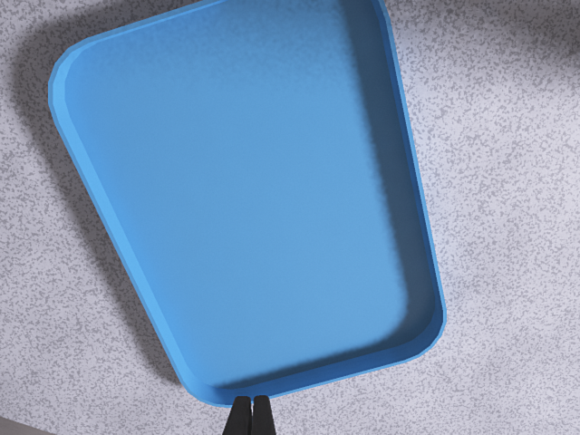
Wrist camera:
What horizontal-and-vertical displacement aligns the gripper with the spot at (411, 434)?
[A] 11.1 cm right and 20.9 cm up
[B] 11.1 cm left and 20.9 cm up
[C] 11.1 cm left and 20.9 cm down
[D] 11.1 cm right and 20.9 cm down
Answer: D
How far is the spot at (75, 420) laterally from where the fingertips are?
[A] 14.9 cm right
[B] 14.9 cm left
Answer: B
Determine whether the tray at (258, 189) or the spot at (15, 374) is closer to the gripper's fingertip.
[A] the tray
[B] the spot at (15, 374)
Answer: A
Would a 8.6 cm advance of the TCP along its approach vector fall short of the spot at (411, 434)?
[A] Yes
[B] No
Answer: A
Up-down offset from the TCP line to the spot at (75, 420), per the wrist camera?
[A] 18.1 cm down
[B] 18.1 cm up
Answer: A
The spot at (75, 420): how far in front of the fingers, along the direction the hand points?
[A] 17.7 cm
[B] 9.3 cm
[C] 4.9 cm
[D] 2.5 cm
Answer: A
